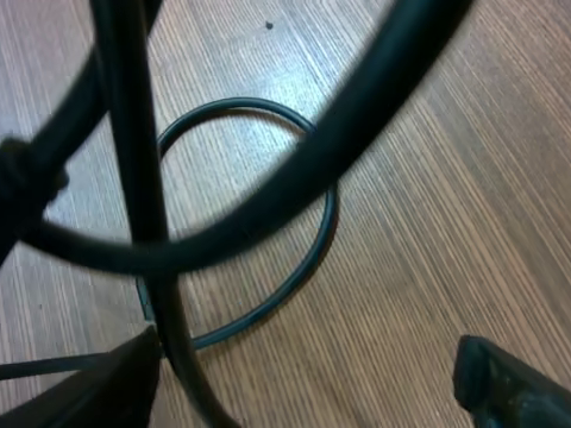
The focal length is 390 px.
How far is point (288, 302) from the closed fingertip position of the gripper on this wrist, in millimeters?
91

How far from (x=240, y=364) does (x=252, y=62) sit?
0.546ft

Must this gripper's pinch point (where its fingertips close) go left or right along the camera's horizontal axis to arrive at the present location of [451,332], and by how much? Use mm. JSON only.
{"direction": "right", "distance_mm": 69}

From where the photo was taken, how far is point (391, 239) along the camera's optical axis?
7.36 inches

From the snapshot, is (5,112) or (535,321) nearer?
(535,321)

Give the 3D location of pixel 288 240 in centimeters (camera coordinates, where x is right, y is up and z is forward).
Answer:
(0.2, -1.3, 19.3)

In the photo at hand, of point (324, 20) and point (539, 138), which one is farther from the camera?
point (324, 20)

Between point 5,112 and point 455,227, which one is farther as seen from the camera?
point 5,112

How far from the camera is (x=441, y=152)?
0.197m

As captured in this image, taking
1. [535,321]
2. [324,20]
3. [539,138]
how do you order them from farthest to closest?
[324,20] → [539,138] → [535,321]

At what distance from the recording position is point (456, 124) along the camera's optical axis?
0.201m

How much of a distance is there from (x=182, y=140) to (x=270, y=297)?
3.97 inches

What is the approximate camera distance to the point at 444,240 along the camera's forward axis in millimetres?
183

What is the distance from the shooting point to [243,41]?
0.234 meters

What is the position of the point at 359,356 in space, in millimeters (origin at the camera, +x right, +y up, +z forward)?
(34, -65, 174)

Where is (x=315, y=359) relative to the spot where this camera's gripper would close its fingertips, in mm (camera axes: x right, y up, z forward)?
(7, -32, 81)

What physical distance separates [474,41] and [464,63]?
1.7 cm

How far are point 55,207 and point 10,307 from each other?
54mm

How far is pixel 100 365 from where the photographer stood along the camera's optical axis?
76mm

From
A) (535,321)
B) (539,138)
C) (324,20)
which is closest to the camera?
(535,321)

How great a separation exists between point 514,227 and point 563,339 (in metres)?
0.054

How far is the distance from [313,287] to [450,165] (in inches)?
3.71

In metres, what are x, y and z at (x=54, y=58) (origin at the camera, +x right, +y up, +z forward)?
(-0.143, 0.096, 0.248)

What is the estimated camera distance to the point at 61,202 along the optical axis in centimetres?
21.7

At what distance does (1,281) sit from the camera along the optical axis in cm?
20.8

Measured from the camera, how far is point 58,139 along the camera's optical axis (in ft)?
0.211

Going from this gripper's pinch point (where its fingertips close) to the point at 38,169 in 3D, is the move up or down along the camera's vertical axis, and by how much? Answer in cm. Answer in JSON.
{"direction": "up", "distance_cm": 4.2}
